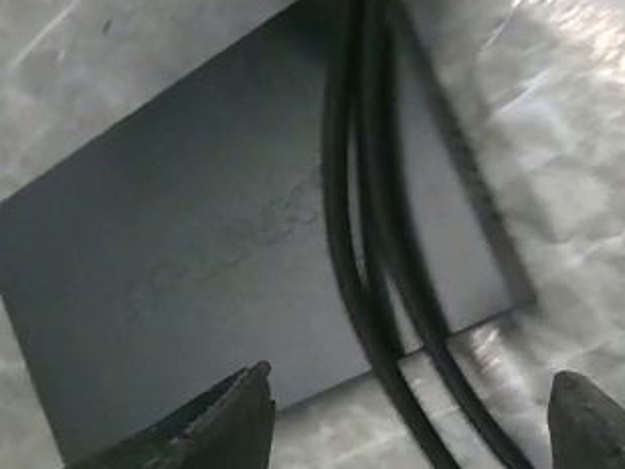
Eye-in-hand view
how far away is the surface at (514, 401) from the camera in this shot 21.6 cm.
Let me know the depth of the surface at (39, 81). 30.3 cm.
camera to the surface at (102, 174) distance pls 25.5 cm.
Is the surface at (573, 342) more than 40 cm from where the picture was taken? No.
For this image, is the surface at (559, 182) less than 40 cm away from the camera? Yes.
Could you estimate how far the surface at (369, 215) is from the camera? 21.0 cm.
